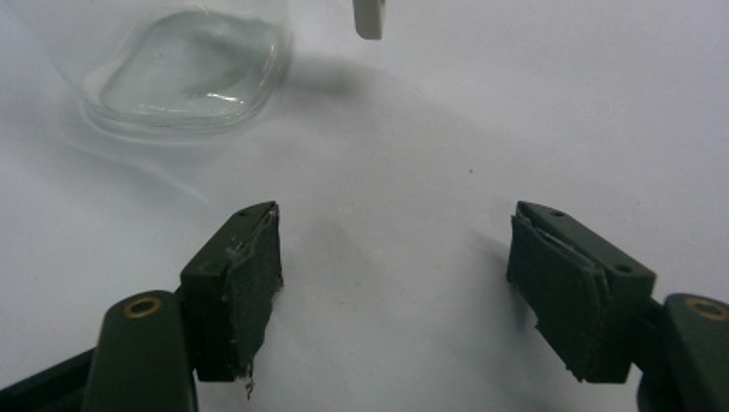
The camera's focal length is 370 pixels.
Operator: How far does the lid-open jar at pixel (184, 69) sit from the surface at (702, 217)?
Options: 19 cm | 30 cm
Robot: 19 cm
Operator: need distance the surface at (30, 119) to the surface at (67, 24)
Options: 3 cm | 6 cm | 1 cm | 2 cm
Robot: 6 cm
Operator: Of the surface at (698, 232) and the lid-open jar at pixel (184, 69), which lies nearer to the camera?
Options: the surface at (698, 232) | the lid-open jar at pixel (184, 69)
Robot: the surface at (698, 232)
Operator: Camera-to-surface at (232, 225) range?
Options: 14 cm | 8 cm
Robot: 8 cm
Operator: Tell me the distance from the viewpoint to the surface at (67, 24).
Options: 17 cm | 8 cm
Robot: 17 cm
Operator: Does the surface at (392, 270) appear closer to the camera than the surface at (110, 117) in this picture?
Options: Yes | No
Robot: Yes
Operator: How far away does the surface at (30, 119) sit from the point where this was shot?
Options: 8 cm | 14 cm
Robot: 14 cm
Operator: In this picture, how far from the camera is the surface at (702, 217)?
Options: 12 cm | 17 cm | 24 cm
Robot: 12 cm
